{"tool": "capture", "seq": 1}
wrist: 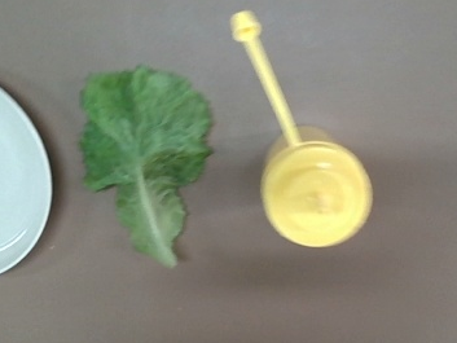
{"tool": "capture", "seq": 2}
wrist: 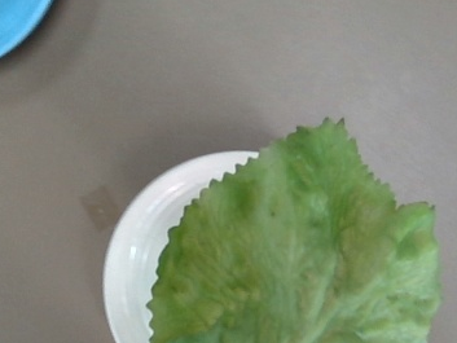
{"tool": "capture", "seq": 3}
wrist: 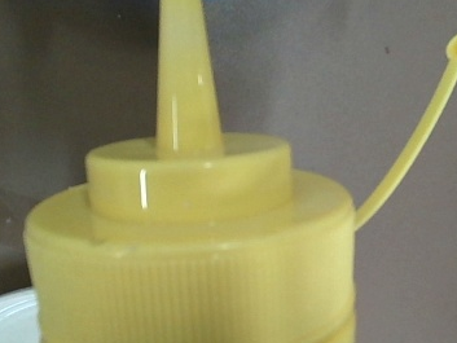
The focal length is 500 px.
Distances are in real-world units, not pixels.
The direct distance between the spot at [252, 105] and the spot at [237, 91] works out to 11 millimetres.
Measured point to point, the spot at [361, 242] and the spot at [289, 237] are 225 millimetres apart.
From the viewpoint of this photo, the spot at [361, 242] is 288 millimetres away.
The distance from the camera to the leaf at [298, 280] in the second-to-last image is 143 millimetres.
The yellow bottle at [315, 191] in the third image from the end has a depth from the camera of 284 millimetres.
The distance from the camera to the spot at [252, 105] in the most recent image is 252 millimetres.
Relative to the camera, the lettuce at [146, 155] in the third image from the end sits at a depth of 448 millimetres.
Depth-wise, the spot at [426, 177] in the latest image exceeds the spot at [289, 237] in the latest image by 202 millimetres.
